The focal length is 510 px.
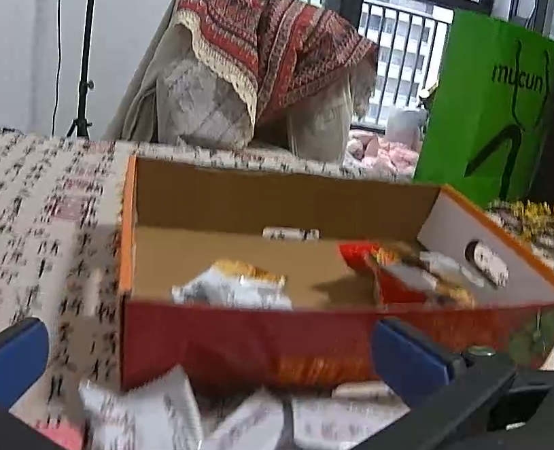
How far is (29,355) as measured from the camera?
0.113 metres

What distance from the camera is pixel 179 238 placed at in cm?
46.3

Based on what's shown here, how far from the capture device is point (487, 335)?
322 millimetres

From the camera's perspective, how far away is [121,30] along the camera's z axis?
5.438 feet

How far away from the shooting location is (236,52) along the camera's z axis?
1.153 metres

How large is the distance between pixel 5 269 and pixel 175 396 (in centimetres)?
19.6

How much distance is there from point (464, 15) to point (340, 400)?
22.16 inches

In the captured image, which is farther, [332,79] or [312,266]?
[332,79]

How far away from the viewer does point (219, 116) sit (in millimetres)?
1130

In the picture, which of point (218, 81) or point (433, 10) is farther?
point (433, 10)

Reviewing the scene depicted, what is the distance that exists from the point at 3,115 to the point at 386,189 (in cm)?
138.4

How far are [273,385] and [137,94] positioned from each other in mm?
1079

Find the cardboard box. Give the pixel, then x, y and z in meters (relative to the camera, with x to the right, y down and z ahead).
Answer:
[323,342], at (0.027, 0.067, 0.284)

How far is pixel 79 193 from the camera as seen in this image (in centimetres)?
51.1

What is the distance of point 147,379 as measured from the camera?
0.272m

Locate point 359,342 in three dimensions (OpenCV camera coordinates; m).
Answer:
(0.049, 0.069, 0.292)

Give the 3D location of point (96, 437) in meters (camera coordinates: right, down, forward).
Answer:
(-0.086, 0.106, 0.224)

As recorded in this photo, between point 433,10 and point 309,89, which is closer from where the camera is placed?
point 309,89
